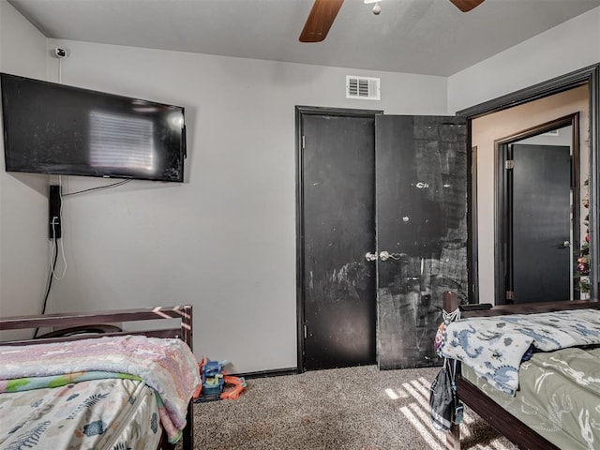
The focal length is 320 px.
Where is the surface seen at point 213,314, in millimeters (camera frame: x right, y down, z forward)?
(-658, 679, 2463)

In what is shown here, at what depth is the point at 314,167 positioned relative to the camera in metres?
2.63

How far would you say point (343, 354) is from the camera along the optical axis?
2.67 metres

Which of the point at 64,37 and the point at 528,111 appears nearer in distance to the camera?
the point at 64,37

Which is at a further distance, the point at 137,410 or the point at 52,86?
the point at 52,86

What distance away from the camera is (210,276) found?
246 centimetres

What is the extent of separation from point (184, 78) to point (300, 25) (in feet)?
3.10

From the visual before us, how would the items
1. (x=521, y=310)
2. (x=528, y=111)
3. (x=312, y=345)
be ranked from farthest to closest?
(x=528, y=111)
(x=312, y=345)
(x=521, y=310)

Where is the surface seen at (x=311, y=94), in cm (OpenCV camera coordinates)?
(9, -106, 263)

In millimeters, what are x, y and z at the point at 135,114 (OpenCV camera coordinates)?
(-1094, -733, 2158)

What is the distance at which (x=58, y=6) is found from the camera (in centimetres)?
186

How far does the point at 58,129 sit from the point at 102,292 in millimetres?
1087

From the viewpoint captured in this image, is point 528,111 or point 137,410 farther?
point 528,111

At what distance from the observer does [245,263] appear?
2523mm

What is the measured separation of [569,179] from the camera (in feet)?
11.4

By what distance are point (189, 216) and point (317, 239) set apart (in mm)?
1006

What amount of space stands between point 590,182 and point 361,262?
1554 mm

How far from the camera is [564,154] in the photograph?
3537 millimetres

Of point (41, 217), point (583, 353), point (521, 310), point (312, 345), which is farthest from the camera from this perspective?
point (312, 345)

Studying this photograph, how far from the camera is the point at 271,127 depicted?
256 cm

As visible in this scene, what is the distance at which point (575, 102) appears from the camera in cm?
276

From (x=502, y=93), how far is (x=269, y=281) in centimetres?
227

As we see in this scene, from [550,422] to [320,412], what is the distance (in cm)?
126
